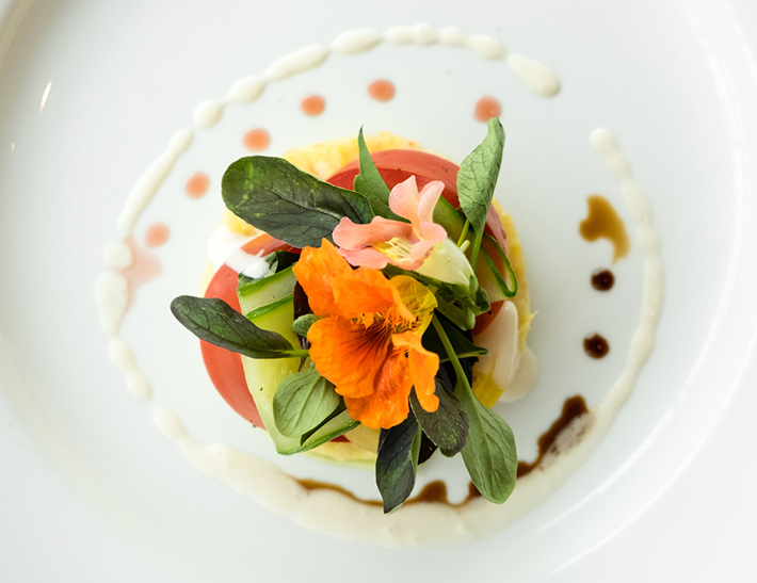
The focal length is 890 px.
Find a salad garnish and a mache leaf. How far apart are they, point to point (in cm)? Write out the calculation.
Salad garnish: at (375, 310), depth ≈ 17.9 cm
Mache leaf: at (481, 433), depth ≈ 20.5 cm
Gap in the image plane ≈ 3.8 cm
Depth gap = 20.5 − 17.9 = 2.6 cm
Total distance = √(gap in the image plane² + depth gap²) = √(3.8² + 2.6²) = 4.6 cm
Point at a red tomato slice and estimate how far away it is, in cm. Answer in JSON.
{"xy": [225, 358], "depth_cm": 25.5}
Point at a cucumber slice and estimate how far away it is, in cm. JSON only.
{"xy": [279, 370], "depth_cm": 22.2}
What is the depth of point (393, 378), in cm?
18.5
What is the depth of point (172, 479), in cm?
28.8
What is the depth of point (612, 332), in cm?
28.0
